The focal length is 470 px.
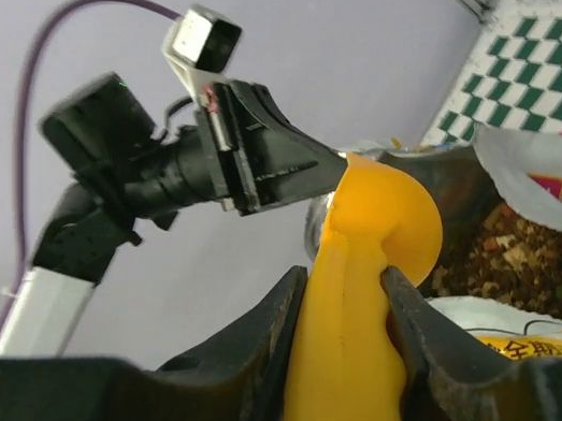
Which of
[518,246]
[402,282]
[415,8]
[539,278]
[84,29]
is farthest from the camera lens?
[415,8]

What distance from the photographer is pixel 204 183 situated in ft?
1.236

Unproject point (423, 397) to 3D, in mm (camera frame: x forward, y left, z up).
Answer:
(59, -19, -25)

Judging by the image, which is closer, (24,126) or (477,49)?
(24,126)

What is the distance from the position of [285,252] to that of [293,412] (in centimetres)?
82.2

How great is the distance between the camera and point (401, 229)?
0.172 meters

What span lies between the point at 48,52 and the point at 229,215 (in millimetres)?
364

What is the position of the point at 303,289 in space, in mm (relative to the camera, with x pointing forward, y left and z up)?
(120, -6, -20)

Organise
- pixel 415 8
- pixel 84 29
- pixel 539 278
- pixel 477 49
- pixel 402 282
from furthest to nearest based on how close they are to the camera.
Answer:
1. pixel 415 8
2. pixel 477 49
3. pixel 84 29
4. pixel 539 278
5. pixel 402 282

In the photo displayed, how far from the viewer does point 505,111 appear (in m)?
0.660

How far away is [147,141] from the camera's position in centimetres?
39.2

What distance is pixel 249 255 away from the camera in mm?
884

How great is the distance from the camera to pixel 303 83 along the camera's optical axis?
0.829 meters

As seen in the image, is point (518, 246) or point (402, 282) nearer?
point (402, 282)

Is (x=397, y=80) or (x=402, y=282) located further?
(x=397, y=80)

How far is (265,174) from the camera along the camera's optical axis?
359mm

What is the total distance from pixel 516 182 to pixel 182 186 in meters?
0.251

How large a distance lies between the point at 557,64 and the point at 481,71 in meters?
0.156

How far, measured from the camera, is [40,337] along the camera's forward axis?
1.485 ft

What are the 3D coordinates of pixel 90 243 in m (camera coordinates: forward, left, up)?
(0.411, 0.156, -0.028)

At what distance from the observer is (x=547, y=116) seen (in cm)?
58.2

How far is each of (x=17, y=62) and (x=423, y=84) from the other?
67.6 cm

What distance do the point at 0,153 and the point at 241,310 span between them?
46.4cm
